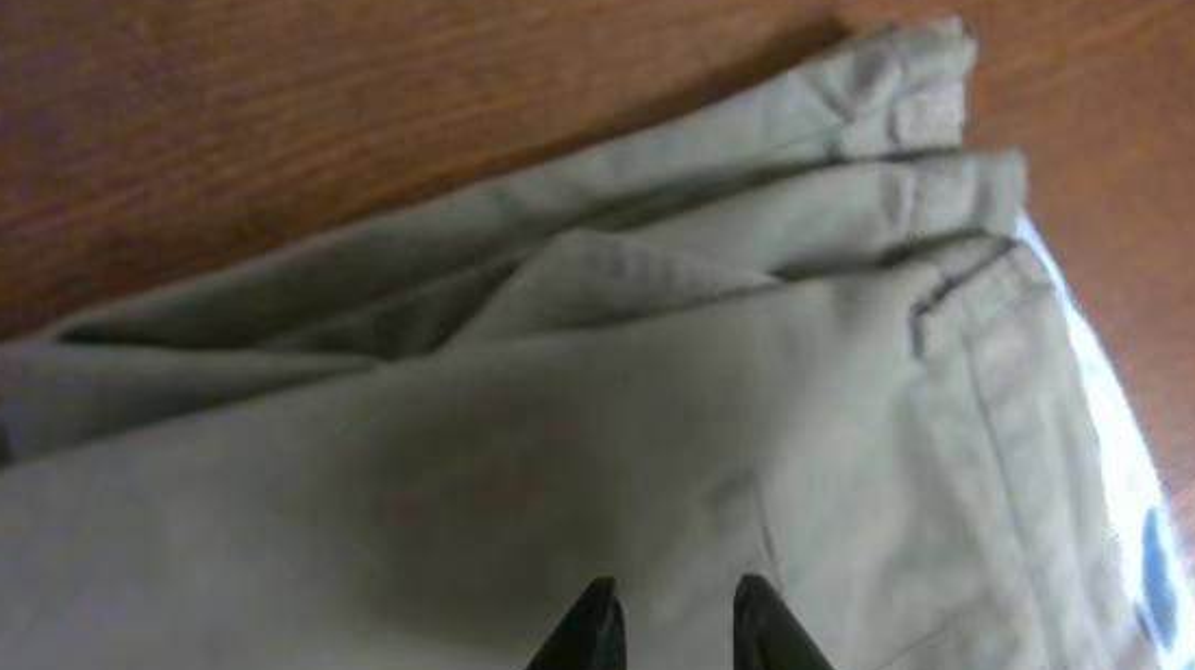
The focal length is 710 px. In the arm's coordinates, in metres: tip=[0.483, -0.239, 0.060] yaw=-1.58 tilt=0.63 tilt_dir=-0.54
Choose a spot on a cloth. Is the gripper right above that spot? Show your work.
Cloth: pixel (675, 368)
Spot straight below the gripper: (596, 548)
Error right in the picture ≈ 0.016 m
Error up in the picture ≈ 0.036 m
Picture right, in the arm's axes = (cos(yaw), sin(yaw)) = (cos(-1.58), sin(-1.58)) = (-0.009, -1.000)
Picture up, in the arm's axes = (-sin(yaw), cos(yaw)) = (1.000, -0.009)
Move = error right · picture right + error up · picture up = 0.016 · (-0.009, -1.000) + 0.036 · (1.000, -0.009) = (0.036, -0.016) m
Target = tip + move = (0.483, -0.239) + (0.036, -0.016) = (0.519, -0.255) m
Length of the move = √(0.036² + (-0.016)²) = 0.039 m
Lined up (within 0.02 m)? 0.039 ≥ 0.02, so no
